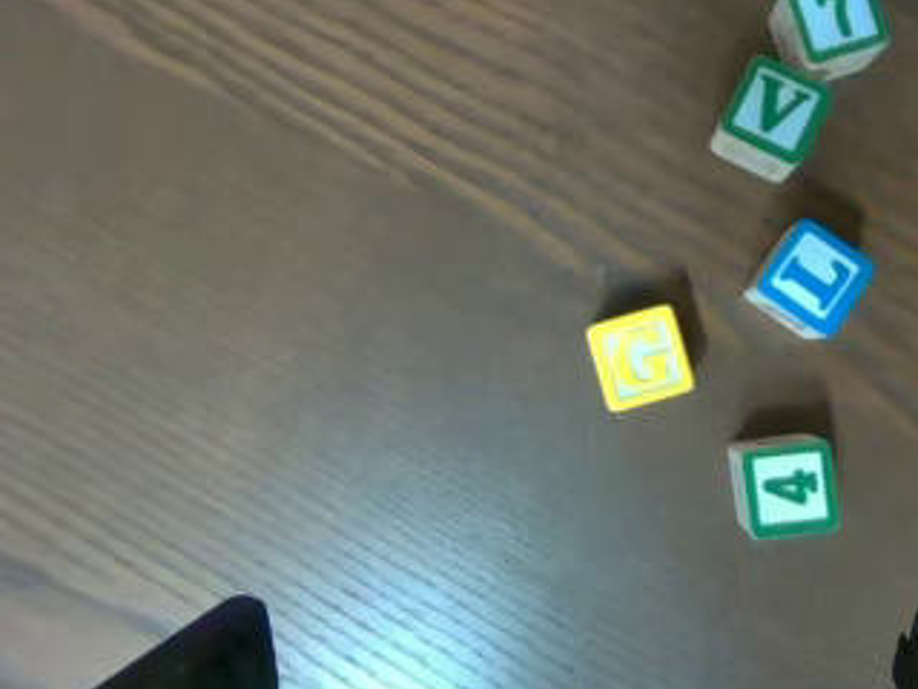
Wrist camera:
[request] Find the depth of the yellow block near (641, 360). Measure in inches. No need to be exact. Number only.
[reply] 12
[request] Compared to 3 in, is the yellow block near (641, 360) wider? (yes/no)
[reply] No.
